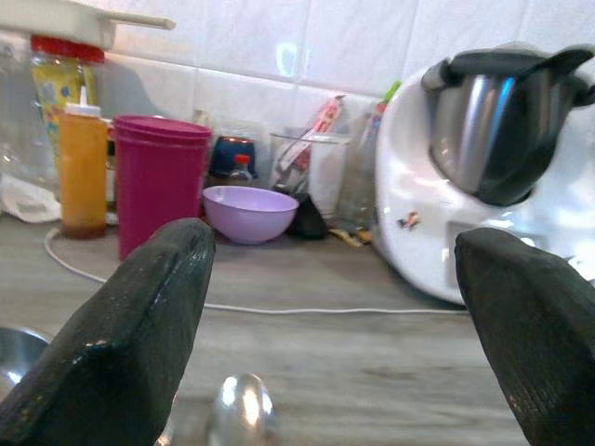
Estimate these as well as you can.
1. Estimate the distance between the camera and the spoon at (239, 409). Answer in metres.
0.228
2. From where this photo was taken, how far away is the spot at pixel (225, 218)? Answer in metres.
0.521
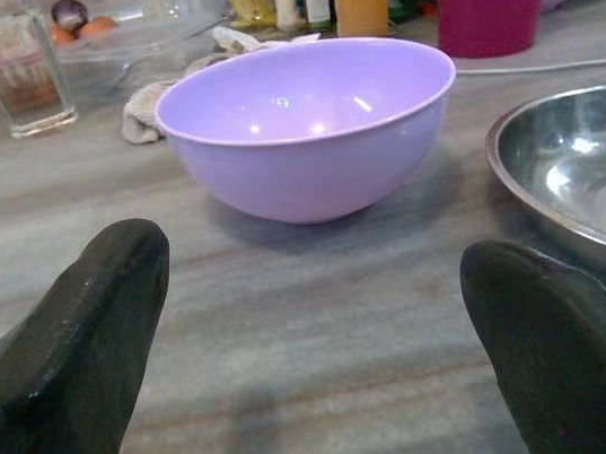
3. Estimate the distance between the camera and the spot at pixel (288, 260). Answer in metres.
0.210
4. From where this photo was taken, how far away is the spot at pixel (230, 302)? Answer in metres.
0.193
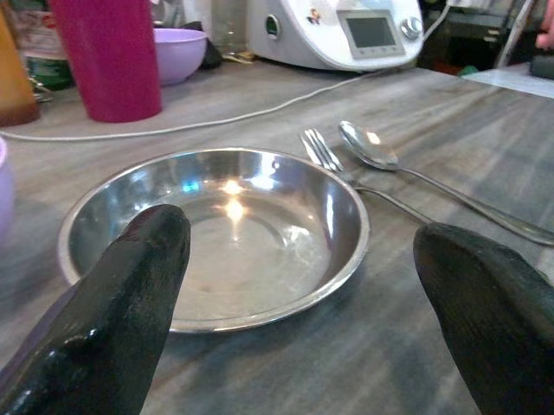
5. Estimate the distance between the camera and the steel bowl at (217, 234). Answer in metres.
0.216
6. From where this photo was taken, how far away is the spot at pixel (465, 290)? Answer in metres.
0.078
